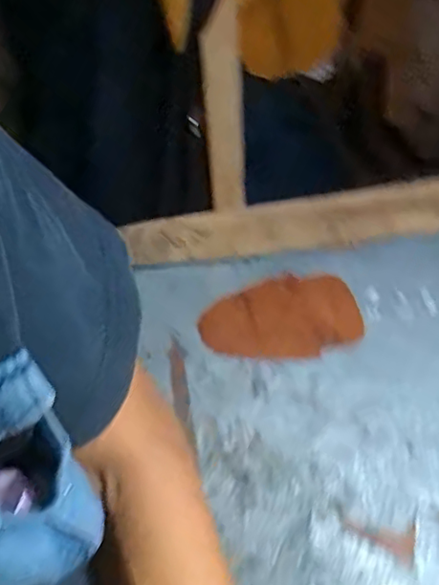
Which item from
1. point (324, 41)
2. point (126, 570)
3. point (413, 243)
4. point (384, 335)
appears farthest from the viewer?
point (324, 41)

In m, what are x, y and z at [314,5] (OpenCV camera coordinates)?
(0.203, -0.615, 1.235)

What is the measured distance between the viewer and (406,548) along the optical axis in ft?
1.592

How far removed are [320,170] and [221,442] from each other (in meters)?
1.005

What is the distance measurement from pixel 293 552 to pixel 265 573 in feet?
0.092

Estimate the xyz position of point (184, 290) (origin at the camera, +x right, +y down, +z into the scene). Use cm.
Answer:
(-3.8, -0.3, 64.0)

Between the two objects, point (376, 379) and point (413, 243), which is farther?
point (413, 243)

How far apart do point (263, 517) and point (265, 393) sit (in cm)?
11.5

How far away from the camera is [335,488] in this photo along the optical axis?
1.683 feet

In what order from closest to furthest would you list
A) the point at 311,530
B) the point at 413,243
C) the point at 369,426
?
the point at 311,530, the point at 369,426, the point at 413,243

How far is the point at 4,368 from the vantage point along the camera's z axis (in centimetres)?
23.5

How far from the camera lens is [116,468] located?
314 mm

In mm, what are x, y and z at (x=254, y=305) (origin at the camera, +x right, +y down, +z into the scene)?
(38, 13, 633)

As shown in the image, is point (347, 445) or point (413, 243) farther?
point (413, 243)

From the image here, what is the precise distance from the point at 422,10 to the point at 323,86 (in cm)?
27.1

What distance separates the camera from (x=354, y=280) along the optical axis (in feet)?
2.130

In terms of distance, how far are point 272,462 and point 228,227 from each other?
11.55 inches

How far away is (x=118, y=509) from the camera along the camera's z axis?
1.023ft

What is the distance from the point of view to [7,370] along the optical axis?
23.5cm

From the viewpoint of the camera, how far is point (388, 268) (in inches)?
25.97

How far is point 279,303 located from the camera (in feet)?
2.071

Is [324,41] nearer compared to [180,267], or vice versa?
[180,267]

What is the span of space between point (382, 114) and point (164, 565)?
4.600 feet
